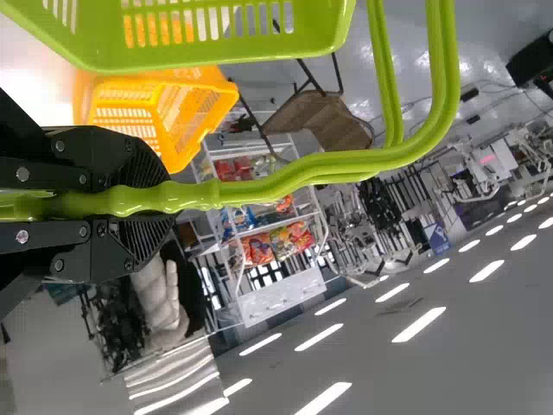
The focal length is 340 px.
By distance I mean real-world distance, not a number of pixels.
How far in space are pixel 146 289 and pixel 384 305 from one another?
17.577ft

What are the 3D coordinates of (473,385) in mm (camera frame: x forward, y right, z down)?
(2991, 1756, 1613)

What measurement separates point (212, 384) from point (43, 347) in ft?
7.033

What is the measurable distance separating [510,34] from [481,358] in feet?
10.179

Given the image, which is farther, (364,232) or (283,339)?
(283,339)

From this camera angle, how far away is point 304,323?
890.6 cm

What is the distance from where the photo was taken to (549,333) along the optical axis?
3318mm

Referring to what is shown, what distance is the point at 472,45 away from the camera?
2953mm

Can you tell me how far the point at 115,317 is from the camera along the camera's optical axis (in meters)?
3.251

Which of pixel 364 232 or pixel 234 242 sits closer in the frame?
pixel 234 242

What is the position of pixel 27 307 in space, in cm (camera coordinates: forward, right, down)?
(421.5, -312.0, 129.6)

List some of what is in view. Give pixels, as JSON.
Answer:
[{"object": "green plastic handles", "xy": [320, 165]}]

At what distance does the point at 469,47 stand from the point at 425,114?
1.415 meters

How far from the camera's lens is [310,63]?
7.490 ft

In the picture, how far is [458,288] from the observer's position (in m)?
6.149

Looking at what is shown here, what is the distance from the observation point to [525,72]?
3.473 m

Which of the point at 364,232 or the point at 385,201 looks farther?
the point at 385,201

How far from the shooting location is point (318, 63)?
7.583 feet
